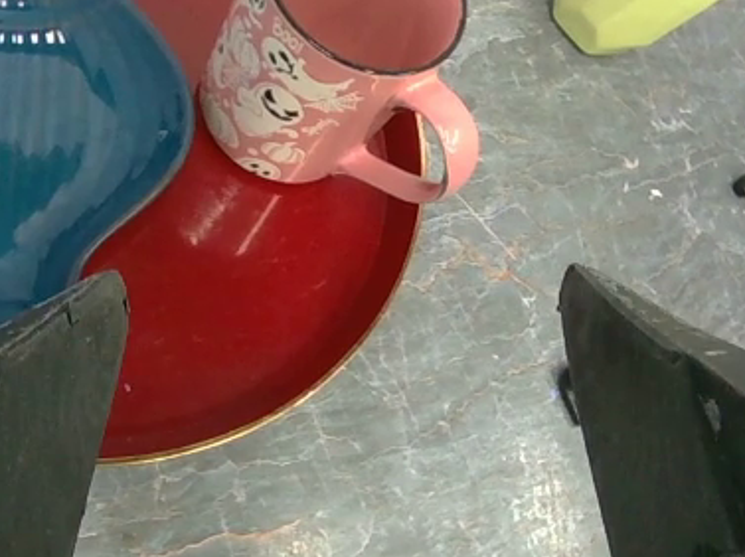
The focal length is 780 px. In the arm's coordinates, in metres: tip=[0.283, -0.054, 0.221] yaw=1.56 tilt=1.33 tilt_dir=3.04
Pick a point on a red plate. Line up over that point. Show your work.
Red plate: at (257, 279)
Where the gripper would land: (177, 426)
Gap right in the picture: about 0.032 m
Gap up in the picture: about 0.069 m
Picture right, in the arm's axes = (cos(yaw), sin(yaw)) = (cos(1.56), sin(1.56)) = (0.011, 1.000)
Picture up, in the arm's axes = (-sin(yaw), cos(yaw)) = (-1.000, 0.011)
Move = gap right * picture right + gap up * picture up = 0.032 * (0.011, 1.000) + 0.069 * (-1.000, 0.011) = (-0.069, 0.033) m
Goal = tip + move = (0.283, -0.054) + (-0.069, 0.033) = (0.214, -0.021) m
Distance to move = sqrt((-0.069)^2 + 0.033^2) = 0.076 m
Already lined up (within 0.02 m)? 0.076 >= 0.02, so no
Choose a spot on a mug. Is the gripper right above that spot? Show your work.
Mug: at (346, 16)
Where the gripper would land: (177, 426)
Gap right in the picture: about 0.047 m
Gap up in the picture: about 0.167 m
Picture right, in the arm's axes = (cos(yaw), sin(yaw)) = (cos(1.56), sin(1.56)) = (0.011, 1.000)
Picture up, in the arm's axes = (-sin(yaw), cos(yaw)) = (-1.000, 0.011)
Move = gap right * picture right + gap up * picture up = 0.047 * (0.011, 1.000) + 0.167 * (-1.000, 0.011) = (-0.166, 0.049) m
Goal = tip + move = (0.283, -0.054) + (-0.166, 0.049) = (0.117, -0.005) m
Distance to move = sqrt((-0.166)^2 + 0.049^2) = 0.173 m
Lined up (within 0.02 m)? 0.173 >= 0.02, so no
